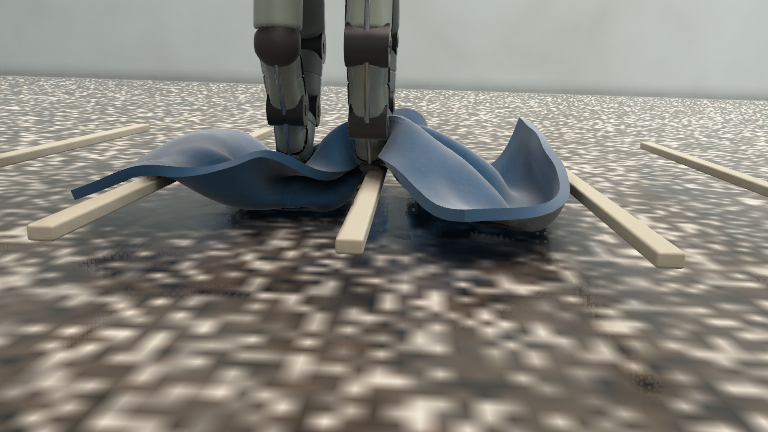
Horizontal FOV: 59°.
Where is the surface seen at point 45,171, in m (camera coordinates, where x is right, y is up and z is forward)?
(-0.209, 0.027, 0.415)

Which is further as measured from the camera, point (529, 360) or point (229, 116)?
point (229, 116)

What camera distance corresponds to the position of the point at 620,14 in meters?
1.875

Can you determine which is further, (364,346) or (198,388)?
(364,346)

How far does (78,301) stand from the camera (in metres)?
0.199

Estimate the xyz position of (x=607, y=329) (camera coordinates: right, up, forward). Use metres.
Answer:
(0.063, -0.032, 0.191)

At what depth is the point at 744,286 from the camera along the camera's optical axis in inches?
9.19

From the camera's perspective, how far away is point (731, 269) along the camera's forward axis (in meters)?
0.253

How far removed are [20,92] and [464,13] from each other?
1171mm

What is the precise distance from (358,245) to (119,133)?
0.306m

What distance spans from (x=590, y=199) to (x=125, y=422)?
0.188 m

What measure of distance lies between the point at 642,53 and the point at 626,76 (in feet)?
0.245

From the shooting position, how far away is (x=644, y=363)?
0.556 feet

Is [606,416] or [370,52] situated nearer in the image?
[606,416]

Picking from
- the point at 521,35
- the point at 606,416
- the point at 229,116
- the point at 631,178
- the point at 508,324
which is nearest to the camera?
the point at 606,416

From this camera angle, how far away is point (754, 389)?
15.7cm

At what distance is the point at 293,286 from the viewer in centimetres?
21.9

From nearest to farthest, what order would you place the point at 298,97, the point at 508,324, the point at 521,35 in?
the point at 508,324 → the point at 298,97 → the point at 521,35

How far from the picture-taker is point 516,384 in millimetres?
156

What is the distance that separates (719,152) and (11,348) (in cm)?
61.9

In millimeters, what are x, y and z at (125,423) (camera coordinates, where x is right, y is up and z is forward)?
(-52, -41, 134)

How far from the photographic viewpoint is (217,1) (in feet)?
6.307

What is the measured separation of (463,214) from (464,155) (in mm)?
110
